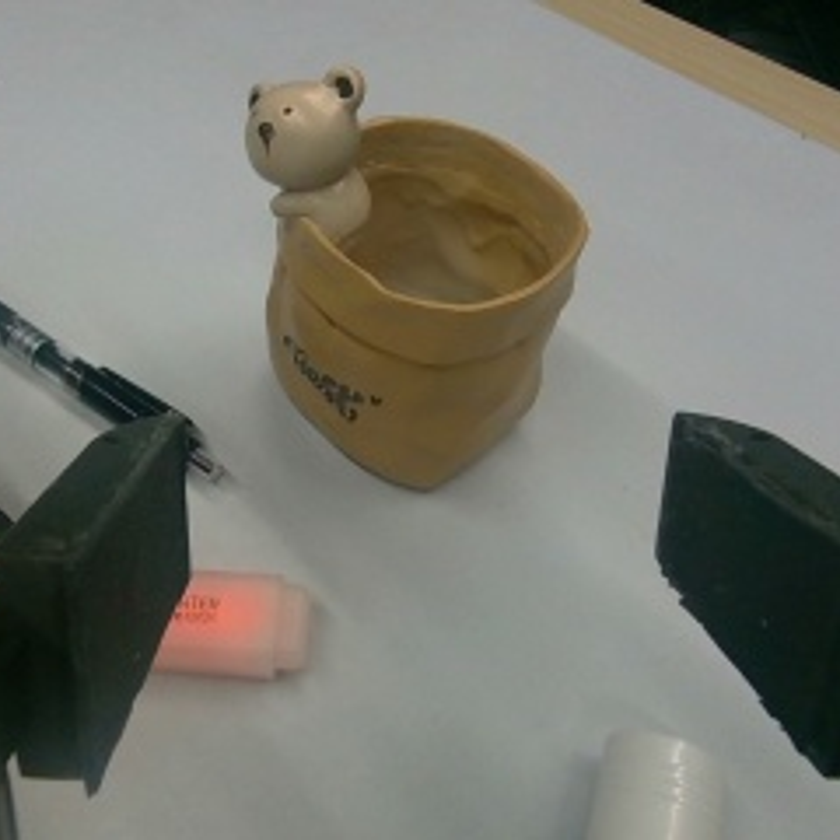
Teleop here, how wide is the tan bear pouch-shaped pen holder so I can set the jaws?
around 7.1 centimeters
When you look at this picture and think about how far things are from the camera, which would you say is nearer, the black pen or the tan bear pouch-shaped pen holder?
the tan bear pouch-shaped pen holder
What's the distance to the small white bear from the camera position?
around 16.9 centimeters
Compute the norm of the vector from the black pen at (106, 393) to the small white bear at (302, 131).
around 10.8 centimeters
